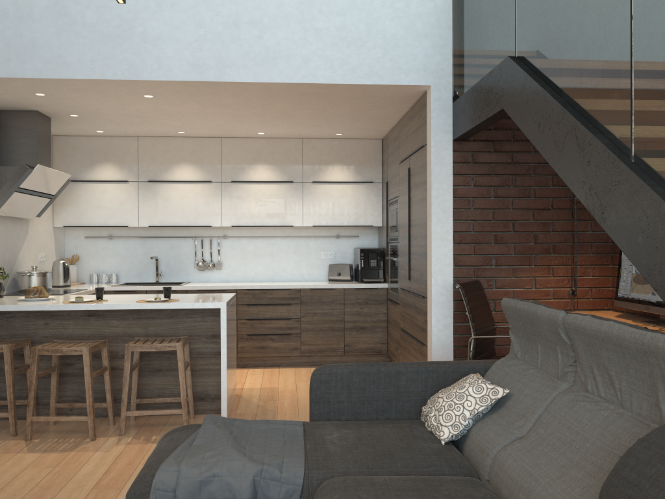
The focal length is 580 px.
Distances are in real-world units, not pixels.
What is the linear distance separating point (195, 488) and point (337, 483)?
517 millimetres

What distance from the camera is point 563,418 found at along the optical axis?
2.07 metres

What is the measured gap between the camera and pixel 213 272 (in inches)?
252

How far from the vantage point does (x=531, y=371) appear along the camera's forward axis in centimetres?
251

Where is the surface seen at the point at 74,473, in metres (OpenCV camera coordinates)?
(-1.42, 1.23, 3.17)

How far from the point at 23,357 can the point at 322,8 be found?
3295 millimetres

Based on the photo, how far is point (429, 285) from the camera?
4237 mm

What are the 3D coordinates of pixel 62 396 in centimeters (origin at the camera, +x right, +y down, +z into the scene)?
(-196, 106, 418)

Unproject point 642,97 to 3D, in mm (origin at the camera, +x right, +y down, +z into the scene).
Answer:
(1093, -535, 2030)

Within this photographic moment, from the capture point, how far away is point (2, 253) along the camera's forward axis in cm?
490

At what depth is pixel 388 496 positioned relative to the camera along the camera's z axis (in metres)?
1.91

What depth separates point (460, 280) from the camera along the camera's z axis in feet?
13.7

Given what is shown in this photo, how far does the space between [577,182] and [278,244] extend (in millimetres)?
4385

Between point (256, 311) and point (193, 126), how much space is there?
1.93 meters

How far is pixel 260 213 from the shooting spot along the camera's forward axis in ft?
20.1

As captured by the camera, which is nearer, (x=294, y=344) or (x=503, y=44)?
(x=503, y=44)

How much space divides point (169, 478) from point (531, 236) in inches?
122

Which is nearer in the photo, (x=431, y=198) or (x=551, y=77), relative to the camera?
(x=551, y=77)

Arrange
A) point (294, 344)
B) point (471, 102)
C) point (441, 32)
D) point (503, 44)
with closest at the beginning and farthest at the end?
1. point (503, 44)
2. point (471, 102)
3. point (441, 32)
4. point (294, 344)

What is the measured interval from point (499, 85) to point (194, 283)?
3.97m

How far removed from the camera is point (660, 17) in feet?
6.34

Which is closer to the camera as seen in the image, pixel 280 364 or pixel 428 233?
pixel 428 233

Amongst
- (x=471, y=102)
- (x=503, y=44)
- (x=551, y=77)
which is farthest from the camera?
(x=471, y=102)
